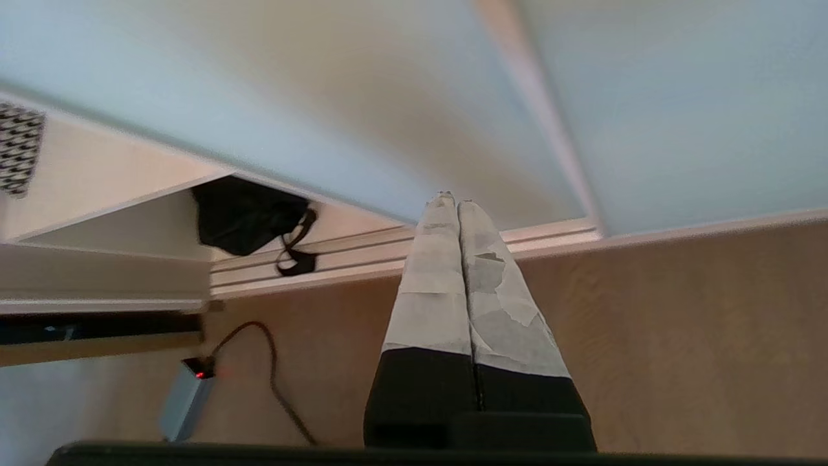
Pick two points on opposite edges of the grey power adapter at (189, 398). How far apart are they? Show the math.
Real span ≈ 10.6 cm
Edge pixels: (170, 391), (204, 404)
Span in pixels = √((204 − 170)² + (404 − 391)²) = 36 px
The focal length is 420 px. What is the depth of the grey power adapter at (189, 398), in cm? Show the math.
Depth = focal length × real span ÷ span in pixels = 420 × 10.6 ÷ 36 = 123.7 cm
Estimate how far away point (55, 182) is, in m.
0.720
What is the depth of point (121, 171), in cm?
63.5
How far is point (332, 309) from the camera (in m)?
1.104
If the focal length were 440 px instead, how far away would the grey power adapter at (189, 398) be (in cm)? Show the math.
Depth = focal length × real span ÷ span in pixels = 440 × 10.6 ÷ 36 = 129.6 cm
